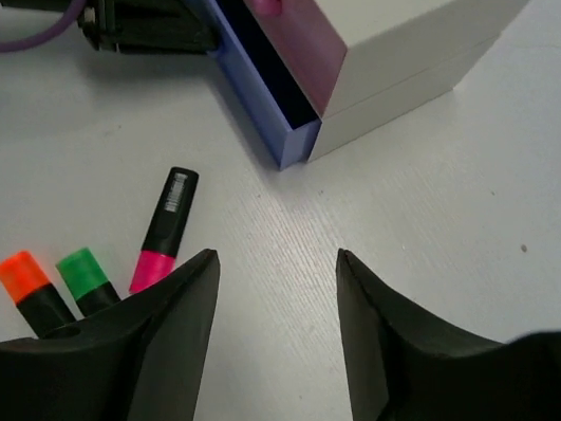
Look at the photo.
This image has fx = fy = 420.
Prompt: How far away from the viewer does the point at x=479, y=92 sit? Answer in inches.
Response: About 15.7 in

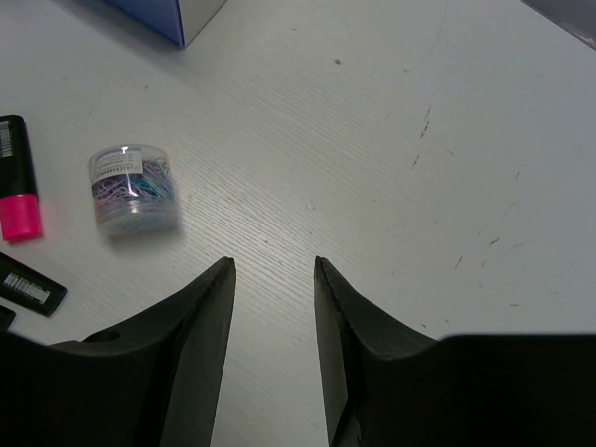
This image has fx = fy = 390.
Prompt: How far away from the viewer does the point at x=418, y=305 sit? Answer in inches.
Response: About 13.5 in

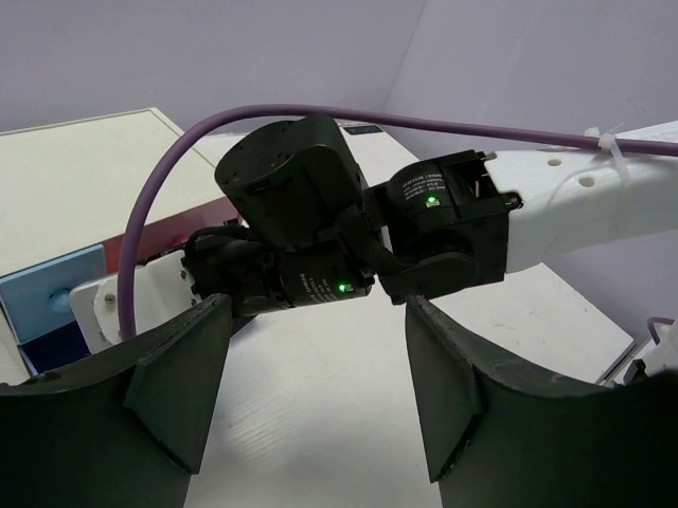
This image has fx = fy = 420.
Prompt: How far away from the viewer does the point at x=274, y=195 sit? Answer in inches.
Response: About 8.3 in

